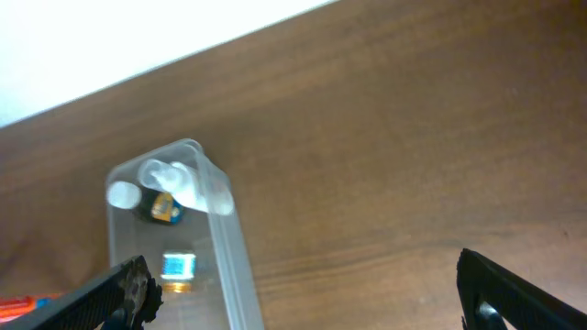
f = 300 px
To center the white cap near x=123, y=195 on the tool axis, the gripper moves 7.7 inches left and 4.1 inches down.
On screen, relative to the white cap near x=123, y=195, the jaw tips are lower.
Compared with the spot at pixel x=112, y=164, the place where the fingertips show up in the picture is lower.
